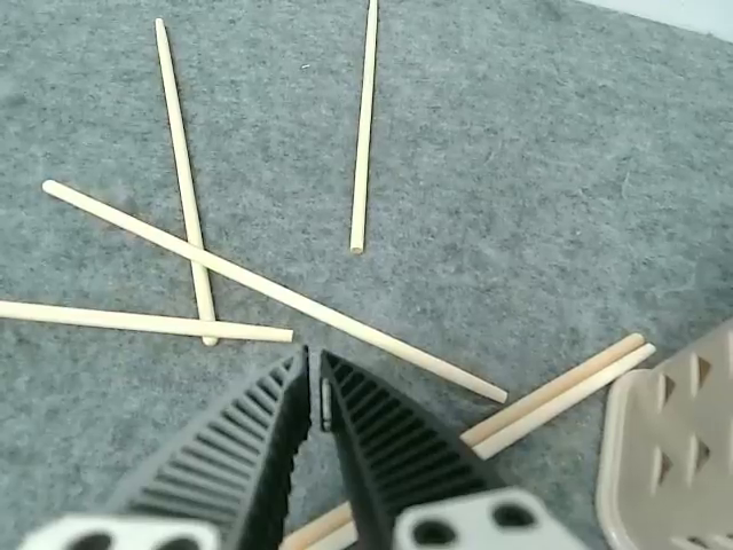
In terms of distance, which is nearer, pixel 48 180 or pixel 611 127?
pixel 48 180

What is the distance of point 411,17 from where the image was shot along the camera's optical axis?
1.023ft

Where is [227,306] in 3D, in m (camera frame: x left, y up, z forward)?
(0.053, -0.011, 0.199)

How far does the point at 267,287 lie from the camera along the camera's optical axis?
0.667 ft

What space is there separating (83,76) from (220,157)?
0.081m

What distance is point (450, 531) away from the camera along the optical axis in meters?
0.073

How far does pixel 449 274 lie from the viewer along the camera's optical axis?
22.1 centimetres

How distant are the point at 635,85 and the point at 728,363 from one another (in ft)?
0.724

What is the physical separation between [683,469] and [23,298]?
22.5cm

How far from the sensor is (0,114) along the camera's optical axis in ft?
0.754

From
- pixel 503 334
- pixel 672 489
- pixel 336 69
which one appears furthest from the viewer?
pixel 336 69

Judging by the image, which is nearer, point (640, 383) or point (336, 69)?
point (640, 383)

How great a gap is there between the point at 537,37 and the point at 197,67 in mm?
204

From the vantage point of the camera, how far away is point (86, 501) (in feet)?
0.526

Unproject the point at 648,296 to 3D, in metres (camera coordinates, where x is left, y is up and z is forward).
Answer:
(-0.125, -0.008, 0.230)

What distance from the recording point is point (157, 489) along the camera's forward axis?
0.278ft

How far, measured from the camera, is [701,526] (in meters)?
0.135

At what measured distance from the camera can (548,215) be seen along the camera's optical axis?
0.246 m

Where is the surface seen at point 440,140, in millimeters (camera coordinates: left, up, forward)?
(-38, 69, 262)

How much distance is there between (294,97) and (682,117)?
219mm

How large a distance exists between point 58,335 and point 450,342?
144 mm

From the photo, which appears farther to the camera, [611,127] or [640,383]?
[611,127]

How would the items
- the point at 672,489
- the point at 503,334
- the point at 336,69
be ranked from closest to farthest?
1. the point at 672,489
2. the point at 503,334
3. the point at 336,69
